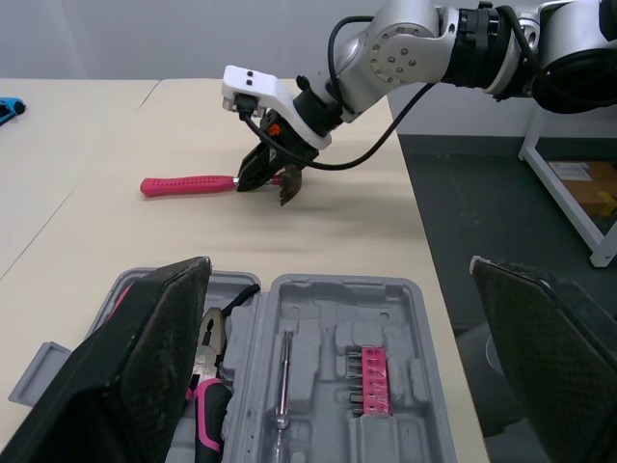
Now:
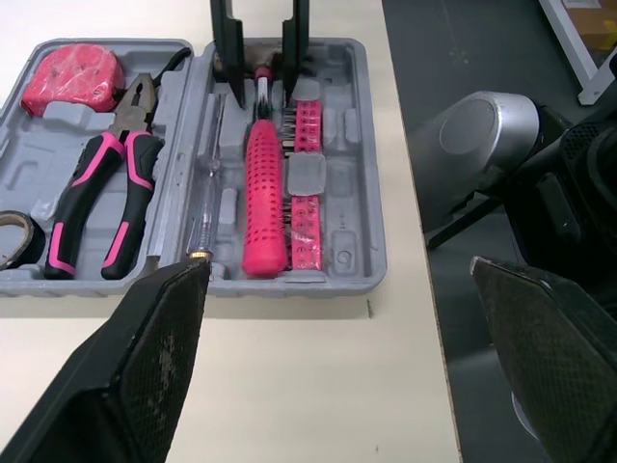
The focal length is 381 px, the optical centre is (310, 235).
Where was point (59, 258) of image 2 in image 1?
out of view
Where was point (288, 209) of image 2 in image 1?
out of view
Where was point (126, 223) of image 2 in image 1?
out of view
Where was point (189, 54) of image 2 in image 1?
[257, 290]
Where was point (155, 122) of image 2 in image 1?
[224, 366]
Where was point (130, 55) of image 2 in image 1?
hidden
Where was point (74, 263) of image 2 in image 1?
out of view
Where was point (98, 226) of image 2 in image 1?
out of view
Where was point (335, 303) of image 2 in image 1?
out of view
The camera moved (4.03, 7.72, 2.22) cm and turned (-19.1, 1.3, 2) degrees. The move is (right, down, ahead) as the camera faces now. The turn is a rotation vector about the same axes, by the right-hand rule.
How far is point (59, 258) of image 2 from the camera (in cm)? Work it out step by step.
Match in image 1: out of view, so can't triangulate
Depth by eye ≈ 20.1 cm
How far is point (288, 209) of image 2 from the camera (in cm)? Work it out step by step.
Match in image 1: out of view, so can't triangulate
Depth by eye ≈ 22.2 cm
